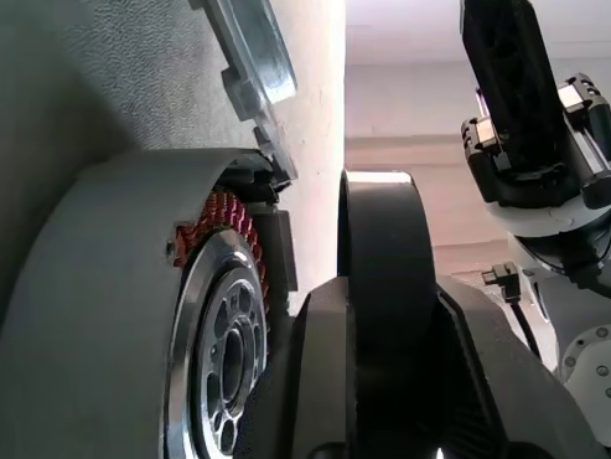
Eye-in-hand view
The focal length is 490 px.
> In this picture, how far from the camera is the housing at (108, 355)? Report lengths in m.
I'd say 0.086 m.
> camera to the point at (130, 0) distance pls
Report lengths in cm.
The point at (130, 0) sits about 13.3 cm away.
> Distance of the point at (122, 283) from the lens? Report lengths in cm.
That's 9.0 cm.
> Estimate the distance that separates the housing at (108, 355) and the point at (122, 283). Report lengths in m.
Just about 0.013 m.
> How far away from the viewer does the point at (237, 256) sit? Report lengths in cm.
Approximately 13.7 cm.
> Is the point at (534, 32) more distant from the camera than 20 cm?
Nope.
